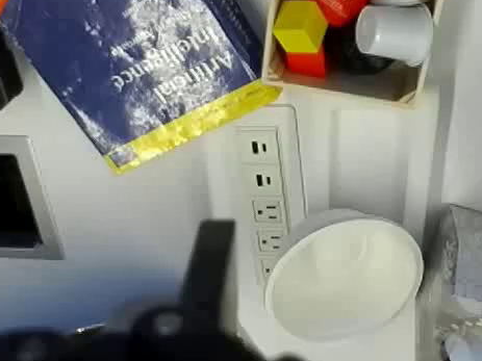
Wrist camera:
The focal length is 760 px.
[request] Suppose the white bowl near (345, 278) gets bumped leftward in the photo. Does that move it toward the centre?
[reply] yes
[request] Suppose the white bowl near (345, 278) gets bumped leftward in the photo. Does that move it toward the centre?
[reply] yes
